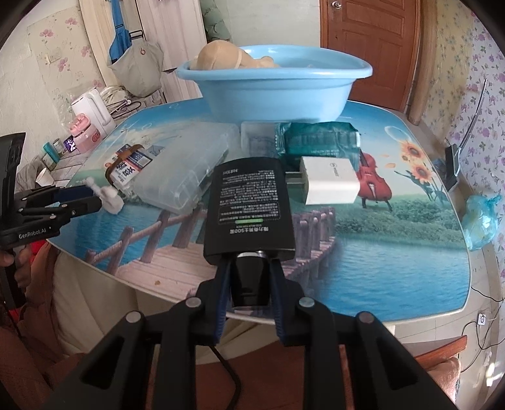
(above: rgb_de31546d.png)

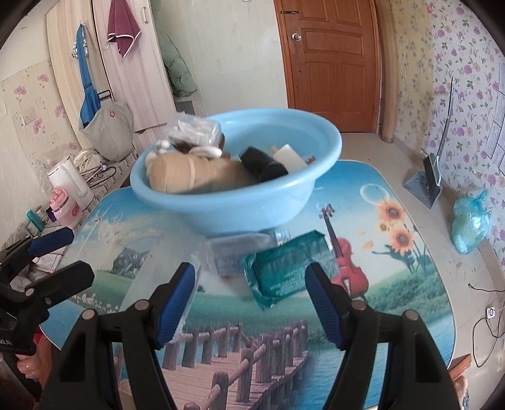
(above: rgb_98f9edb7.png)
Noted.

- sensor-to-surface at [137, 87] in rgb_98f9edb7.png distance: 0.719 metres
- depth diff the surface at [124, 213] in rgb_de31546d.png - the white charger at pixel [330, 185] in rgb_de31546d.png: 0.034 metres
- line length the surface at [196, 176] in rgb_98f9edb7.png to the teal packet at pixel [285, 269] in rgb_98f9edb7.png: 0.111 metres
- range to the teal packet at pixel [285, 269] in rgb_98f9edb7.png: 0.163 metres
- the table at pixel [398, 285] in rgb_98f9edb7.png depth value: 0.146 metres
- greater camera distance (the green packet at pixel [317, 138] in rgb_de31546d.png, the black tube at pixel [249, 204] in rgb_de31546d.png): The green packet
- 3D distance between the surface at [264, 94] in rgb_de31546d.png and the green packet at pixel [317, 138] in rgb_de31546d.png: 0.063 metres
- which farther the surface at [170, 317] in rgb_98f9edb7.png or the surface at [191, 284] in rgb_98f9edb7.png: The surface at [191, 284] in rgb_98f9edb7.png
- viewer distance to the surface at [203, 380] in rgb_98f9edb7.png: 0.111 metres
